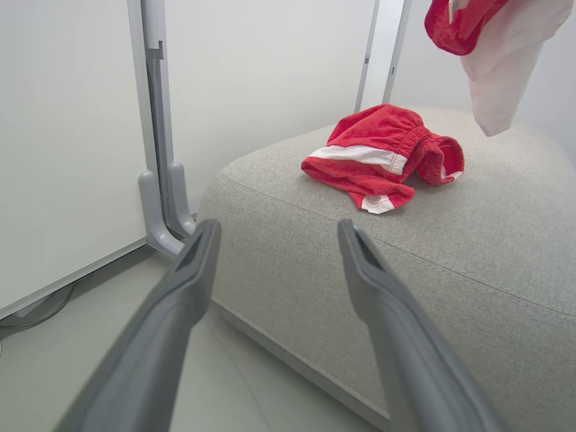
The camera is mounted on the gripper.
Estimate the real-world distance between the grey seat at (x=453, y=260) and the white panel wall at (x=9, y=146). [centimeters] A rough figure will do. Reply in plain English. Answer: Measured point to point, the grey seat at (x=453, y=260) and the white panel wall at (x=9, y=146) are 63 cm apart.
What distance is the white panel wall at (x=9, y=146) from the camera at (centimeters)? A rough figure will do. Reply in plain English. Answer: The range from the camera to the white panel wall at (x=9, y=146) is 45 cm.
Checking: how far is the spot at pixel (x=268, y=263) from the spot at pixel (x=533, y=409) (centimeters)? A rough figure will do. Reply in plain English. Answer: The actual distance between the spot at pixel (x=268, y=263) and the spot at pixel (x=533, y=409) is close to 31 cm.
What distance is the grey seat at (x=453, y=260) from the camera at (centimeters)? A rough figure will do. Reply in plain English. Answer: From where the picture was taken, the grey seat at (x=453, y=260) is about 31 cm away.
